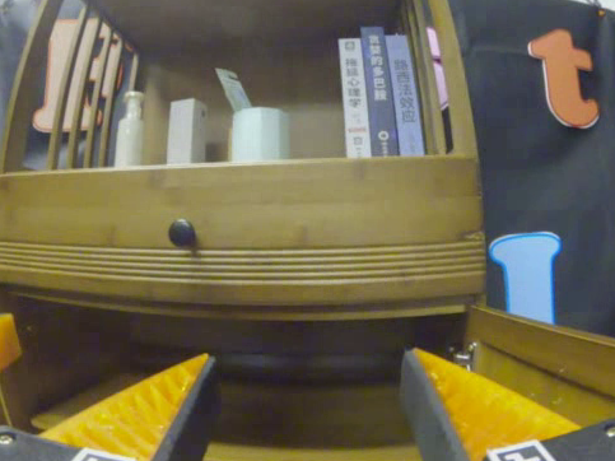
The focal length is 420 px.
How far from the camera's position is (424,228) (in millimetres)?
343

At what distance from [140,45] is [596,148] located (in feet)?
3.42

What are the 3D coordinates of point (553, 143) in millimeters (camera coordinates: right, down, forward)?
(560, -210, 792)

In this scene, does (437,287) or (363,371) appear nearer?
(437,287)

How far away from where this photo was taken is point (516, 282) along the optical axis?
2.573 ft

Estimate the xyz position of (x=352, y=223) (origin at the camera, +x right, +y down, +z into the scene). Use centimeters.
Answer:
(3.8, -0.6, 34.9)

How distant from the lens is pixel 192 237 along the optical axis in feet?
1.14

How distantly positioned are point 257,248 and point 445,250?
0.16 meters

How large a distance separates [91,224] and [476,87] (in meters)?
0.83

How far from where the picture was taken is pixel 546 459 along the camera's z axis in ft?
0.22

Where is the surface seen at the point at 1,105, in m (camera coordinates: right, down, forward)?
(-0.804, -0.346, 0.808)

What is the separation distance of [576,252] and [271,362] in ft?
2.24

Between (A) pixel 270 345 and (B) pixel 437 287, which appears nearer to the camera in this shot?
(B) pixel 437 287

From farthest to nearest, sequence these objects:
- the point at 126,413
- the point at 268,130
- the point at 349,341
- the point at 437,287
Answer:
the point at 349,341 > the point at 268,130 > the point at 437,287 > the point at 126,413

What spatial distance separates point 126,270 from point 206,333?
1.307ft

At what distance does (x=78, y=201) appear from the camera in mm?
374

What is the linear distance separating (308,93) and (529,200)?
526 millimetres

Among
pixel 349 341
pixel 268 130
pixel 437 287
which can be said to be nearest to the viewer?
pixel 437 287

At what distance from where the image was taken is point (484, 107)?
0.81 metres

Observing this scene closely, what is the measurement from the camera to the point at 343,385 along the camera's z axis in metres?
0.67

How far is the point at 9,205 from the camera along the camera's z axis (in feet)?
1.26

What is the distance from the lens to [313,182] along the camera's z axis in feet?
1.17

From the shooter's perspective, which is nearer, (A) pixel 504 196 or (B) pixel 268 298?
(B) pixel 268 298
